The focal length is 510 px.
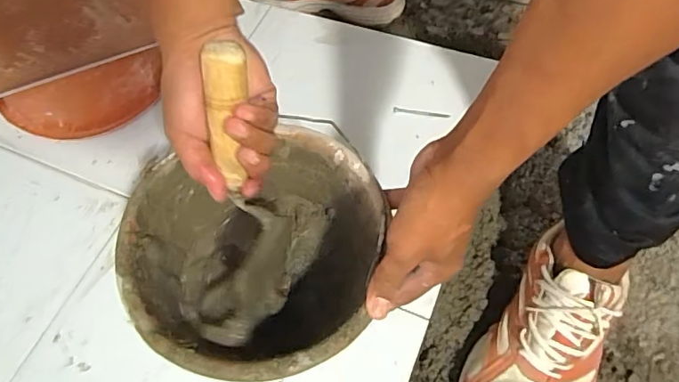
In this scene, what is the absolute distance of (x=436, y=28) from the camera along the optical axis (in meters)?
0.88

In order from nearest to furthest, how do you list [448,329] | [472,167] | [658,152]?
[472,167]
[658,152]
[448,329]

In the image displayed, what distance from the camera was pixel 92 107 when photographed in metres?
0.69

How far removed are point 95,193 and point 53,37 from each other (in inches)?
8.76

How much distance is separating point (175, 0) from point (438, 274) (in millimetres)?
285

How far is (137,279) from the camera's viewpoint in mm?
465

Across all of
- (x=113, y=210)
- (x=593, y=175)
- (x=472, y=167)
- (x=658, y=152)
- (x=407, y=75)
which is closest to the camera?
(x=472, y=167)

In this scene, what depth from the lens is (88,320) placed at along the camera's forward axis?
0.59 m

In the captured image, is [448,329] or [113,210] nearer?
[448,329]

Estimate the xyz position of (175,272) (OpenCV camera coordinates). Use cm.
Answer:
(-18.2, 8.9, 55.9)

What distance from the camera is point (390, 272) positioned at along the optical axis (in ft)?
1.31

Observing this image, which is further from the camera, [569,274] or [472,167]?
[569,274]

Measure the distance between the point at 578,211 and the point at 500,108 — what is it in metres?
0.24

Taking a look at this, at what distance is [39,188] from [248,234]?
1.098ft

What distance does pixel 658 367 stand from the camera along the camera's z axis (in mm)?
592

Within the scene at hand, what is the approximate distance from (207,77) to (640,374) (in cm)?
55.2

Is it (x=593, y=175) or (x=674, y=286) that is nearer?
(x=593, y=175)

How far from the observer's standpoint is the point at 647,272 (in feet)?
2.12

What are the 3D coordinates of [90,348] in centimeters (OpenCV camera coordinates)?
(-28.5, 17.9, 57.6)

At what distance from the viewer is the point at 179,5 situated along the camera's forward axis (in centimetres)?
36.3

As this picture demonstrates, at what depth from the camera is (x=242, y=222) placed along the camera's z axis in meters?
0.58

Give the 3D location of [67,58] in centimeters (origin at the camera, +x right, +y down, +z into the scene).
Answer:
(-29.2, -14.2, 53.0)

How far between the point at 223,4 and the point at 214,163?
0.12 meters
